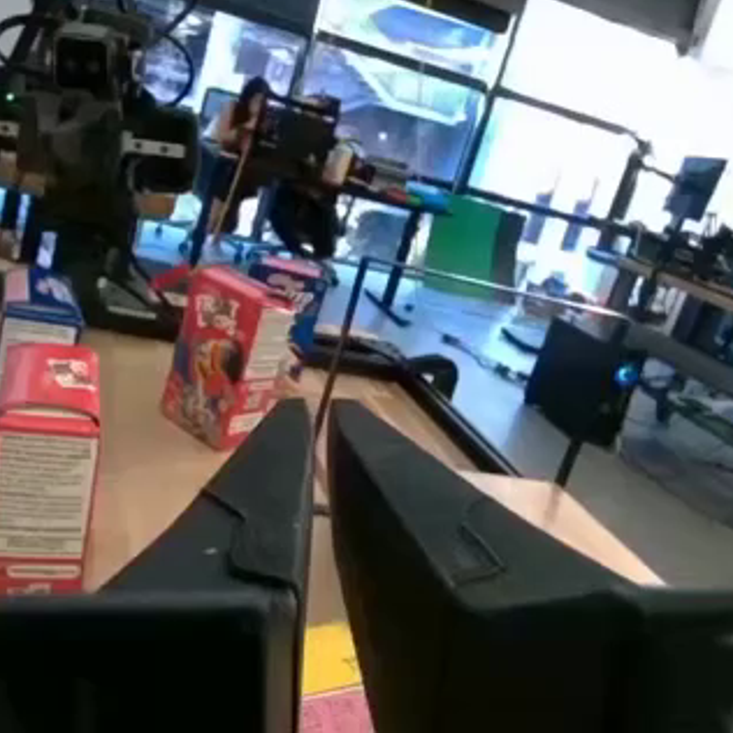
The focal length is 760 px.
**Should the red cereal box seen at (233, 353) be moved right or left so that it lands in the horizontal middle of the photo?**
right

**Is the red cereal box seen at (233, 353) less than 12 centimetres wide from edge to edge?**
yes

